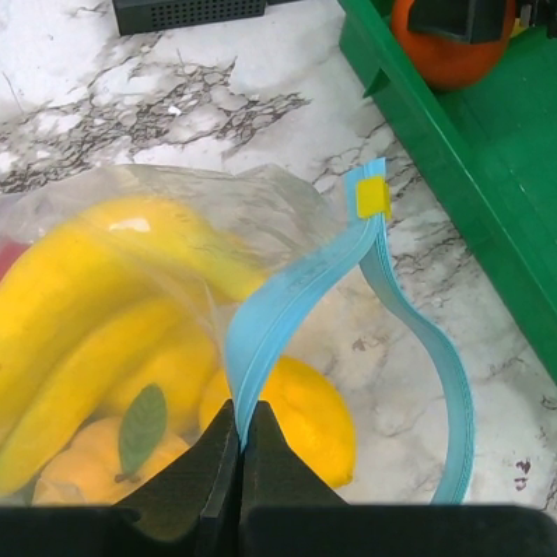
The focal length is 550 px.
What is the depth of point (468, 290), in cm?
37.1
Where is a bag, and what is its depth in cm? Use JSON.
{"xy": [102, 304], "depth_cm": 21.1}
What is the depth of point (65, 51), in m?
0.357
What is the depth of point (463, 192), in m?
0.335
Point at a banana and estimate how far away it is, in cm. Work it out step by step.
Pixel: (74, 388)
Edge pixels: (52, 373), (92, 410)
Size in the image = sqrt((92 - 52)^2 + (410 - 373)^2) = 54 px
Actual size: about 2.2 cm
Depth = focal length * actual size / size in the image = 550 * 2.2 / 54 = 22.4 cm
